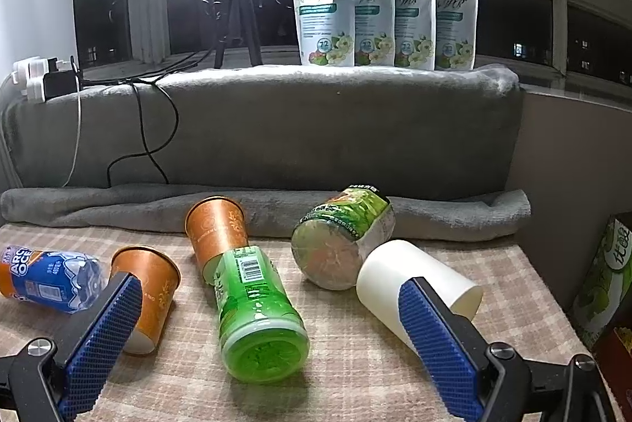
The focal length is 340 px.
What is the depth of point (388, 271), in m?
0.26
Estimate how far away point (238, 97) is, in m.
0.41
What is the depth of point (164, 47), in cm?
115.3
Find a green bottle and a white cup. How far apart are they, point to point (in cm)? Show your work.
Green bottle: pixel (264, 340), depth ~ 21.4 cm
White cup: pixel (398, 260), depth ~ 26.2 cm
Difference in the image plane ~ 11.9 cm
Depth difference = 26.2 - 21.4 = 4.8 cm
Straight-line distance = sqrt(difference in the image plane**2 + depth difference**2) = sqrt(11.9**2 + 4.8**2) = 12.8 cm
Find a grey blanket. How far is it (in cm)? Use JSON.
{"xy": [144, 207], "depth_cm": 44.3}
